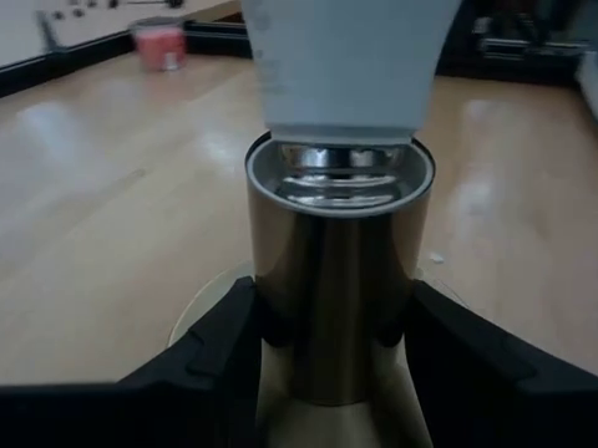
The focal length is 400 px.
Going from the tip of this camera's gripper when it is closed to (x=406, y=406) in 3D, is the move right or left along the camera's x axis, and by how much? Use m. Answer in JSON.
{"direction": "right", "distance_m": 0.020}

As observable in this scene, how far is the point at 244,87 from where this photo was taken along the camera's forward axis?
0.352 m

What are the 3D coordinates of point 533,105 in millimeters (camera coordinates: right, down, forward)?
(175, -89, 300)

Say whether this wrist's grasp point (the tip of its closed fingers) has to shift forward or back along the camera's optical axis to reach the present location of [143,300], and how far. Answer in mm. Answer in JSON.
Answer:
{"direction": "forward", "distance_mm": 44}

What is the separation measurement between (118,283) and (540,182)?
0.213 meters

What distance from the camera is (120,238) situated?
0.186 meters

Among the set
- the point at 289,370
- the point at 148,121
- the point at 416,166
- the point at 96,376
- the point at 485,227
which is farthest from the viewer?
the point at 148,121

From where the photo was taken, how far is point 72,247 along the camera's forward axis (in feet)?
0.596

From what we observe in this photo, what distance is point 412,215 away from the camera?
75mm

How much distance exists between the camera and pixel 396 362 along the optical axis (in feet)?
0.361

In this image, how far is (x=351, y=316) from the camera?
8.5 centimetres

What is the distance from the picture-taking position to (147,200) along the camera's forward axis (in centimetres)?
21.1

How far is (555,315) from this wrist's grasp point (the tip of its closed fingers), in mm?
89

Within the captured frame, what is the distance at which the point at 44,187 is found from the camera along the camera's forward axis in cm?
22.5

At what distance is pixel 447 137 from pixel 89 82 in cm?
32.9

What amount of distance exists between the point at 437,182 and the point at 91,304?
17.5cm

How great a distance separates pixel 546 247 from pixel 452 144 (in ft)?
0.326

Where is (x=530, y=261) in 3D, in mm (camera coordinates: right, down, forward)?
(95, 16, 165)

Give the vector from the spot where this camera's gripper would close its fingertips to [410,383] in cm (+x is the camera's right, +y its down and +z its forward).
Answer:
(2.2, 2.6, 0.5)

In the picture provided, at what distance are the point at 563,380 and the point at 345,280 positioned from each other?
38 millimetres

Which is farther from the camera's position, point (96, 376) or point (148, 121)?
point (148, 121)

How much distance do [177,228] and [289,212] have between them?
0.431 feet

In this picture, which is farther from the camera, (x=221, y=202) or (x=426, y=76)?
(x=221, y=202)

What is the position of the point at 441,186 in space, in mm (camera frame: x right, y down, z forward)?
(76, -20, 214)

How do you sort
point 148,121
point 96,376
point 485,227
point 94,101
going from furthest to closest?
point 94,101, point 148,121, point 485,227, point 96,376

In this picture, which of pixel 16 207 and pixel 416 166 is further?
pixel 16 207

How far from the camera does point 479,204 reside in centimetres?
19.9
